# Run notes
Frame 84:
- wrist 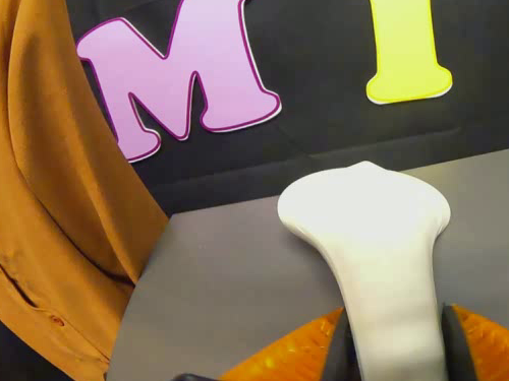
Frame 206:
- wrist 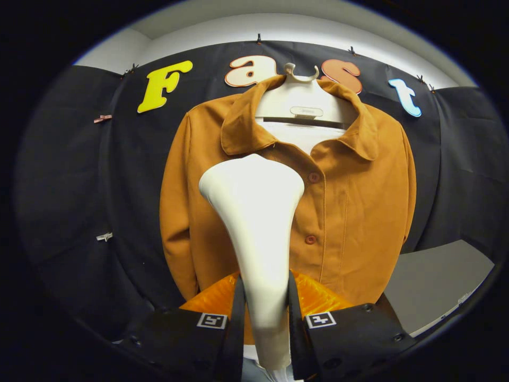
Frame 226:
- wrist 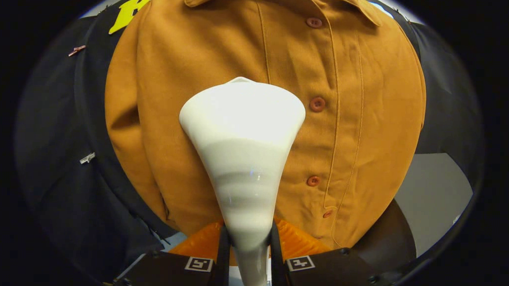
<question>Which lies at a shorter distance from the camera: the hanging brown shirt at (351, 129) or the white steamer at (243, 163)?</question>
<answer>The closer one is the white steamer.</answer>
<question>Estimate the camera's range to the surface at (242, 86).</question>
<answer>13.0 cm from the camera.</answer>
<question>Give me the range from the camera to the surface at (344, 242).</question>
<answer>It's about 21.1 cm away.</answer>
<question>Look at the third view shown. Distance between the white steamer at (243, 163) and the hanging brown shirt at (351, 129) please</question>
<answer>About 11.7 cm, straight-line.</answer>
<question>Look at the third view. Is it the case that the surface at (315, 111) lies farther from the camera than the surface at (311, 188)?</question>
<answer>Nope.</answer>
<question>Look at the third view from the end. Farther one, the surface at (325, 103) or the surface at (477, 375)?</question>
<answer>The surface at (325, 103), I'd say.</answer>
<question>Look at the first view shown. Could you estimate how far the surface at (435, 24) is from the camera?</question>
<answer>It's about 47.2 cm away.</answer>
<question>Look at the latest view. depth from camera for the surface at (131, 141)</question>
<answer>The depth is 14.0 cm.</answer>
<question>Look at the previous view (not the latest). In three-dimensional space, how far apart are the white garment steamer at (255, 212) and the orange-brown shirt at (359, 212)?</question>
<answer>Looks like 17.7 cm.</answer>
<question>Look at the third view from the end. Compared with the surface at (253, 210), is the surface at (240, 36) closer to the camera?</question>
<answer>Nope.</answer>
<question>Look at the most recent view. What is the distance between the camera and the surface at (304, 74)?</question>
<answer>The surface at (304, 74) sits about 12.7 cm away.</answer>
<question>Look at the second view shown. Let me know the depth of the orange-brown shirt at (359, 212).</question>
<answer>Roughly 21.4 cm.</answer>
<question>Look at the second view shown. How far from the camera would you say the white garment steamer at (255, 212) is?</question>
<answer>Roughly 11.7 cm from the viewpoint.</answer>
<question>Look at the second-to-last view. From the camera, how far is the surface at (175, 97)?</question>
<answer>Roughly 62.0 cm from the viewpoint.</answer>
